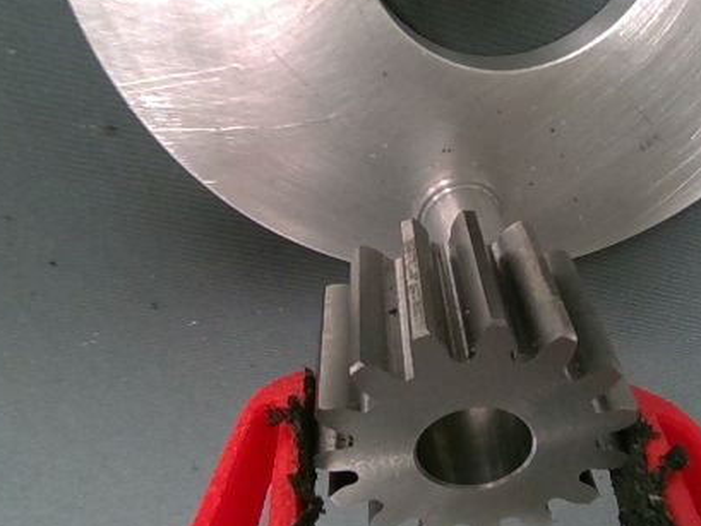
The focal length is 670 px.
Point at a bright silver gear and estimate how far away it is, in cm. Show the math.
Pixel: (477, 398)
Edge pixels: (319, 373), (621, 379)
Size in pixels = √((621 - 319)² + (379 - 373)²) = 302 px
Physical size ≈ 3.7 cm
Distance = focal length · physical size / size in pixels = 670 · 3.7 / 302 = 8.2 cm
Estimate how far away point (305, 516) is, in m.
0.076
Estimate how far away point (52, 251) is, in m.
0.126
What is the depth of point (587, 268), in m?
0.147
